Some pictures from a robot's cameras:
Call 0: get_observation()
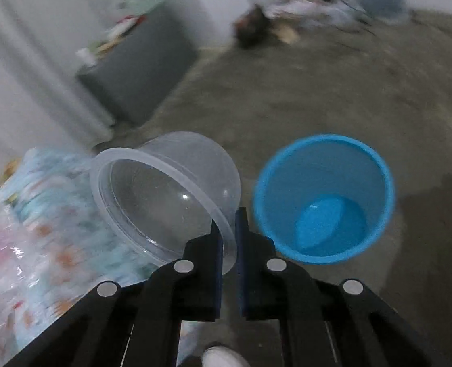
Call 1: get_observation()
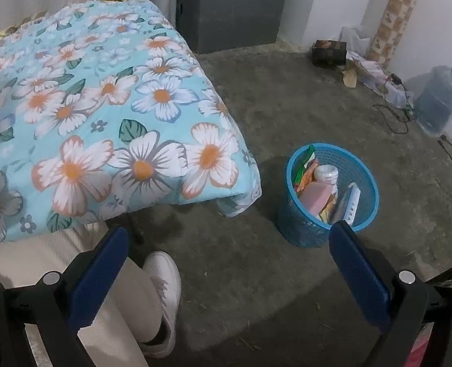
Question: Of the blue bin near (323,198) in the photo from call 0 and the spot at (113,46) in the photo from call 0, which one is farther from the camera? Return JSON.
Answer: {"estimate": "spot at (113,46) in the photo from call 0"}

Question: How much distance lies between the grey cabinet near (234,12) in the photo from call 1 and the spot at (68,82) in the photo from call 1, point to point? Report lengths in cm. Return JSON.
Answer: {"estimate_cm": 117.6}

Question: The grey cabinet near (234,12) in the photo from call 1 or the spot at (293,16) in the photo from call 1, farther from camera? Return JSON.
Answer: {"estimate": "spot at (293,16) in the photo from call 1"}

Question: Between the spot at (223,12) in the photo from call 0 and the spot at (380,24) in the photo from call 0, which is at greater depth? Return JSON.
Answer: {"estimate": "spot at (223,12) in the photo from call 0"}

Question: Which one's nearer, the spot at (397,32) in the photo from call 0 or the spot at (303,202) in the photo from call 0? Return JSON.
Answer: {"estimate": "spot at (303,202) in the photo from call 0"}

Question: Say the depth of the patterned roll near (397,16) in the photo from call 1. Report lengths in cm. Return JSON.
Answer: {"estimate_cm": 96.4}

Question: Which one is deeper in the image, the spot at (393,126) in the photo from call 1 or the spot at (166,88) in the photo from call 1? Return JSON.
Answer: {"estimate": "spot at (393,126) in the photo from call 1"}

